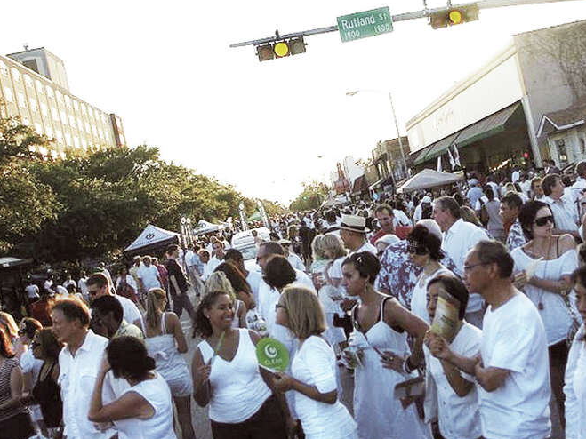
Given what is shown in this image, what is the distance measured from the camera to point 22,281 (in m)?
40.9

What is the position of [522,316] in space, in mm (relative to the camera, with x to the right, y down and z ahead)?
(1068, 453, 3542)

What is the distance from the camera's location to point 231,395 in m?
4.87

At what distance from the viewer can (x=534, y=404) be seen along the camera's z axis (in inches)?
138

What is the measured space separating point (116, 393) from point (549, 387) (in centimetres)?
263

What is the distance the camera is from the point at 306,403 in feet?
14.6

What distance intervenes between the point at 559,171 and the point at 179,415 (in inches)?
811

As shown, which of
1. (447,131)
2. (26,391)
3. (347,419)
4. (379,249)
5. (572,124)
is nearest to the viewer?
(347,419)

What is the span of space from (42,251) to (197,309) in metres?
42.2

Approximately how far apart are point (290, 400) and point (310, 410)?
7.84 feet

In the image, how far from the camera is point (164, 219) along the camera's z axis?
57117mm

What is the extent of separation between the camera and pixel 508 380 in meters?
3.57

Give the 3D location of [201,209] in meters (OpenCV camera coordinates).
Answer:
(-9.13, -1.03, 77.68)

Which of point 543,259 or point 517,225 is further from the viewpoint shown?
point 517,225

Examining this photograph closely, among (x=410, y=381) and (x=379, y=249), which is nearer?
(x=410, y=381)

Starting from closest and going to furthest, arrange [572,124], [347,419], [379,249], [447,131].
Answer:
[347,419] → [379,249] → [572,124] → [447,131]

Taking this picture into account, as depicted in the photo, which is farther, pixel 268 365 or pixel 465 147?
pixel 465 147

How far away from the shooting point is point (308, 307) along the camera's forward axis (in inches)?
180

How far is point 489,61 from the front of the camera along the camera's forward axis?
43972 mm

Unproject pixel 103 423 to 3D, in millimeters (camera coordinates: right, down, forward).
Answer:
(-1124, 1214, 4663)

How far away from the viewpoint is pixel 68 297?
5674 millimetres

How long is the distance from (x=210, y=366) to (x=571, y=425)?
239cm

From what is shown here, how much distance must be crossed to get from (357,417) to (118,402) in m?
1.52
